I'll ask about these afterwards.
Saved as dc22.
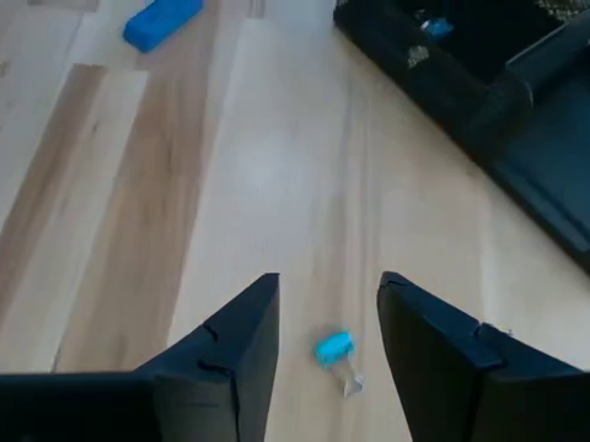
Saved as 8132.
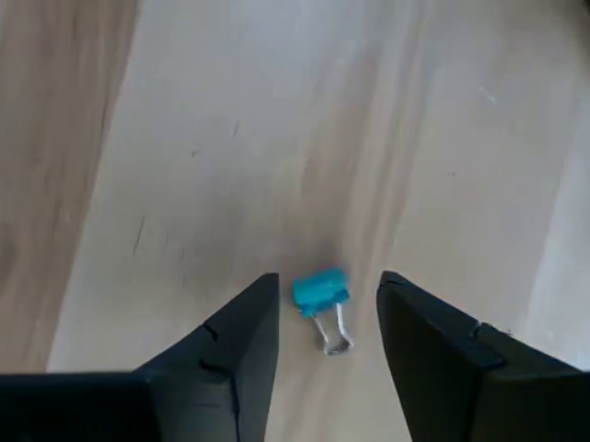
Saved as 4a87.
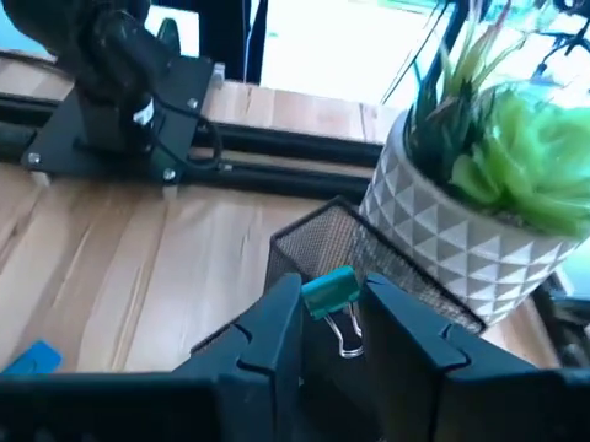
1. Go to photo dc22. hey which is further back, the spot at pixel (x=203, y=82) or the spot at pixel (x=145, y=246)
the spot at pixel (x=203, y=82)
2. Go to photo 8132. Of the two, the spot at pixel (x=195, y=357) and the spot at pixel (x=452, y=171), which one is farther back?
the spot at pixel (x=452, y=171)
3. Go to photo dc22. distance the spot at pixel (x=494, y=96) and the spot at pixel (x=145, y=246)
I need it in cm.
17.0 centimetres
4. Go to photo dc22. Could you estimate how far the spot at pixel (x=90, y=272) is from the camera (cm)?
17.8 centimetres
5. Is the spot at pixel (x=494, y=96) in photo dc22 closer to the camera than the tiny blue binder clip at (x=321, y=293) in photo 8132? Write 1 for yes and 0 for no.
0
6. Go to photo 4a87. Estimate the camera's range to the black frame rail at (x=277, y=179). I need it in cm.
35.5 centimetres
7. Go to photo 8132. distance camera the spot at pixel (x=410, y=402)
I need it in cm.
8.5 centimetres
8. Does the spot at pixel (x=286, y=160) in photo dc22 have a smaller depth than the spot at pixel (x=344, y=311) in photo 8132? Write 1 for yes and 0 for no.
0
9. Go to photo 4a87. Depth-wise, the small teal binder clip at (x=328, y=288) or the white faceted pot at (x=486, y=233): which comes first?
the small teal binder clip
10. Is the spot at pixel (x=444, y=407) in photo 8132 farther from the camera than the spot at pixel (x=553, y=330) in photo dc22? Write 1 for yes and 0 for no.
0
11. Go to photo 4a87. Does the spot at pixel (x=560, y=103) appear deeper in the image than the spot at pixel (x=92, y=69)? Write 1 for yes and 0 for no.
0
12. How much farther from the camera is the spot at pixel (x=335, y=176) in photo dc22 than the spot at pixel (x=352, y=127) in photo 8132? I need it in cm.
8.3 centimetres
